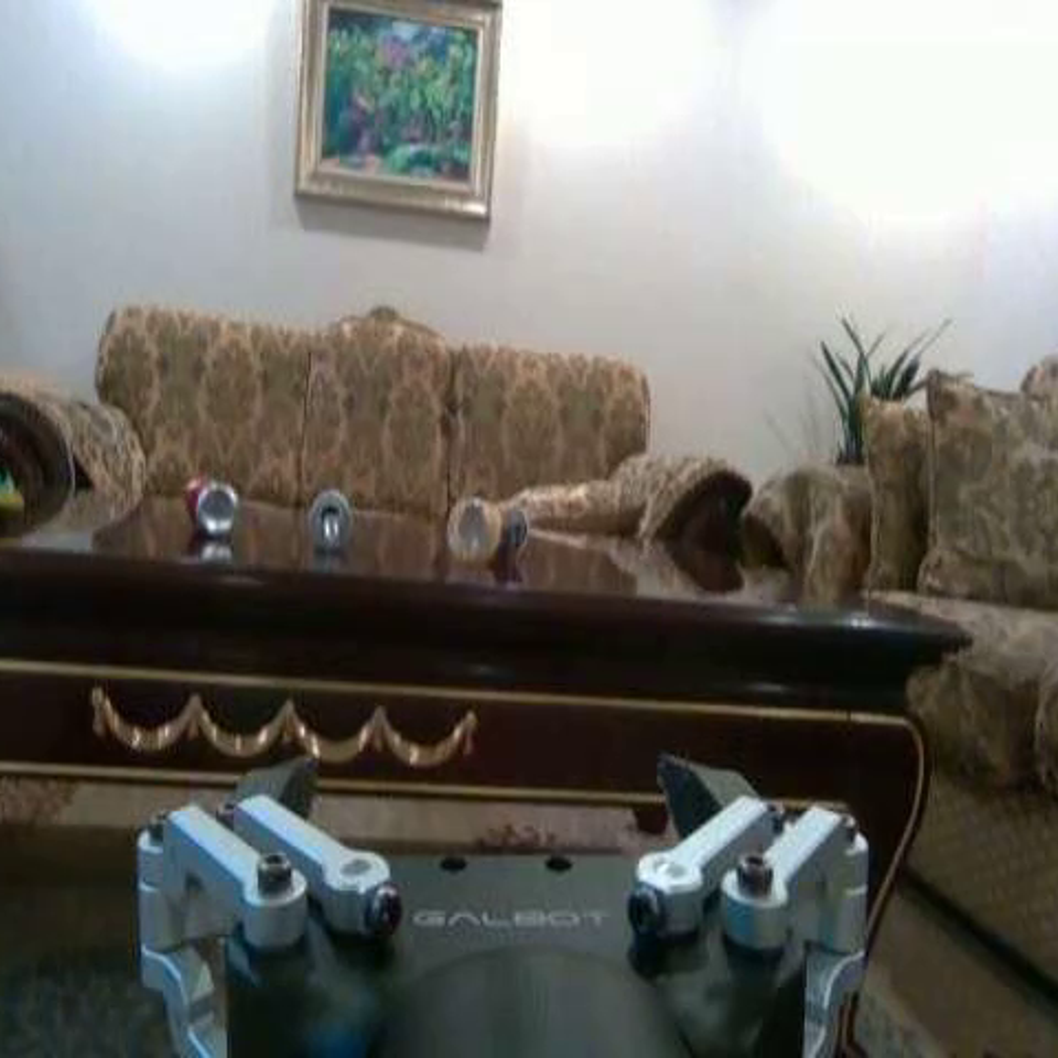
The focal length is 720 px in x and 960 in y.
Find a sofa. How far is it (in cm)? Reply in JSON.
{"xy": [380, 422], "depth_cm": 266.0}
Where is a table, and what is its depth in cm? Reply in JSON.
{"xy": [402, 607], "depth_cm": 85.8}
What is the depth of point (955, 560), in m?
1.626
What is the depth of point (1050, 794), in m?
1.187
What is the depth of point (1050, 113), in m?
3.158
